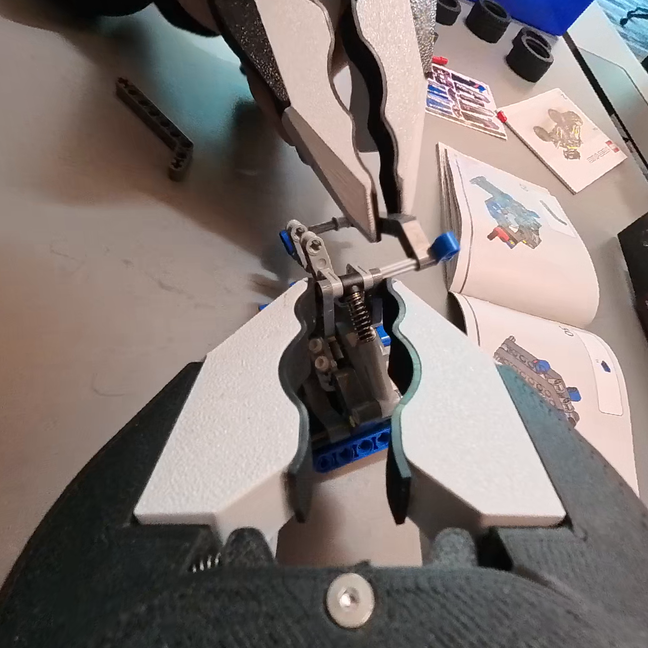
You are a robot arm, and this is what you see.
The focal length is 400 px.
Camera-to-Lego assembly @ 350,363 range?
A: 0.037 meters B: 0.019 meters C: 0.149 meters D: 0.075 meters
C
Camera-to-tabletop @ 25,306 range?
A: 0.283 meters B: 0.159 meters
B
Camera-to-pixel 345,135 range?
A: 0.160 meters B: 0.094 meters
A
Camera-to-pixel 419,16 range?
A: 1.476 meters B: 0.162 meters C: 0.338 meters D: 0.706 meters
B
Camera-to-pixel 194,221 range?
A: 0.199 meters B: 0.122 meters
A
